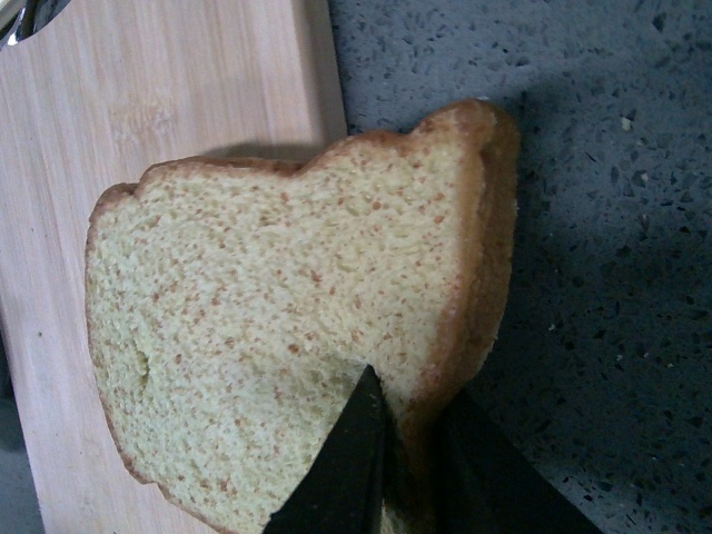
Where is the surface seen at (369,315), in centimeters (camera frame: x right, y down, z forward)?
(0.3, 0.9, 9.0)

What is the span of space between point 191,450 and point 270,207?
0.08 meters

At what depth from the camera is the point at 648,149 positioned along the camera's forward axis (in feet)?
0.30

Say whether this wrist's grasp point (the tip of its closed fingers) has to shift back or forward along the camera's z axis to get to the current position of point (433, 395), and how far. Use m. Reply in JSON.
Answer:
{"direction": "back", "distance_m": 0.018}

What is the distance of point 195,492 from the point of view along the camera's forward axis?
0.425 feet

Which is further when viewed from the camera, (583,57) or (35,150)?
(35,150)

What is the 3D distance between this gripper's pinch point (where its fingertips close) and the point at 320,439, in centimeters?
2.3

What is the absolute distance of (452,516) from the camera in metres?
0.08

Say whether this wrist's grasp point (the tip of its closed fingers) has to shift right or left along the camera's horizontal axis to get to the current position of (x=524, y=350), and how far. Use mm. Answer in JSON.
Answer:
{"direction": "right", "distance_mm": 33}

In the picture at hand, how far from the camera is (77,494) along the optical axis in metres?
0.22

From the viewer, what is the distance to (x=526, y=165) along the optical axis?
10.2 cm

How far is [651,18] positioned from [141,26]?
0.473 feet

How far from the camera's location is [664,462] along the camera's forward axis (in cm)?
9.6

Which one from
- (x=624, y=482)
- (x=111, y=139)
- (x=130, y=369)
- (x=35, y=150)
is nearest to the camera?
(x=624, y=482)

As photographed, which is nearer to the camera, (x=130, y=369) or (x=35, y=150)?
(x=130, y=369)

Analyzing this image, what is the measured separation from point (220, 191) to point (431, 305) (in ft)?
0.20

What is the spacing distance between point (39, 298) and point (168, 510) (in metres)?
0.12

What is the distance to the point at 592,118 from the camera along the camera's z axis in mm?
95

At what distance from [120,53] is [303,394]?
13.4cm

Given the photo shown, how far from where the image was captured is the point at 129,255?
0.434 feet

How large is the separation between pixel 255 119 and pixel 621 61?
0.09 meters

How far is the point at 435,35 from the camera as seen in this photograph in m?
0.11

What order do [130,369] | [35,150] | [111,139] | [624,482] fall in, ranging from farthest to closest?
1. [35,150]
2. [111,139]
3. [130,369]
4. [624,482]

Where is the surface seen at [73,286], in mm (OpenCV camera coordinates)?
(-122, 6, 190)

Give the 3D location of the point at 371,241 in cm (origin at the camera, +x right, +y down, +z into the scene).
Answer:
(0.3, -0.6, 8.9)

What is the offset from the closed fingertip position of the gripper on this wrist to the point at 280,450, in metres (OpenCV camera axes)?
(-0.027, 0.022, 0.010)
